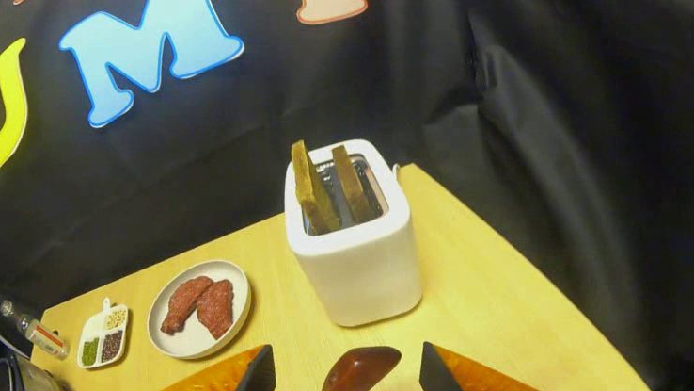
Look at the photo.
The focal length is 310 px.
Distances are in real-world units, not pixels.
Question: Please determine how far apart the spot at pixel (207, 310) and the spot at pixel (561, 224) are.
Answer: 762mm or so.

Question: What distance is the spot at pixel (579, 152) from the camera at?
Answer: Close to 525mm.

Question: Can you tell how far the spot at pixel (133, 265) is from the camera?
Answer: The depth is 582mm.

Question: I need to know: is the spot at pixel (251, 236) over 1000mm from the camera? (yes/no)
Answer: No

